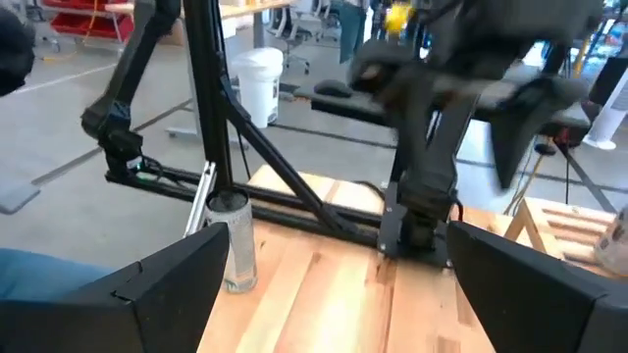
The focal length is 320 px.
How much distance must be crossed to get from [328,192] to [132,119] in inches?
108.11

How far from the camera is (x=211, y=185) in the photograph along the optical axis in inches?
22.20

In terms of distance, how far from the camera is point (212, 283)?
9.2 cm

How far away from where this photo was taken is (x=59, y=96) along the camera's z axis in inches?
125.10

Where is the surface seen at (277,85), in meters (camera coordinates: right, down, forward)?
(-0.304, -0.814, 2.789)

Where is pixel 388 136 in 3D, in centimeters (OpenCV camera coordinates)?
(67.2, -36.5, 279.0)

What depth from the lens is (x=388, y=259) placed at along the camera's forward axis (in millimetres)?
535

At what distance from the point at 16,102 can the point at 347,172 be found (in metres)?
3.225

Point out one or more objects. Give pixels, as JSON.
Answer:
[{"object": "lone can", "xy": [233, 241]}]

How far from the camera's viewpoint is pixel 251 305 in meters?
0.452

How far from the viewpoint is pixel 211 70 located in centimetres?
46.1

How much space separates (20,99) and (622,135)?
5.756m

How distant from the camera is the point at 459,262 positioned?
0.098 meters

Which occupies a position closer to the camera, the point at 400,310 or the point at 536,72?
the point at 536,72

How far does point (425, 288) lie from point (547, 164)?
258.2 centimetres

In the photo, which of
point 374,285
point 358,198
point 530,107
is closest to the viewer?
point 530,107

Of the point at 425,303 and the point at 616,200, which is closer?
the point at 425,303

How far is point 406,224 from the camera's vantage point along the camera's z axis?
0.525 m
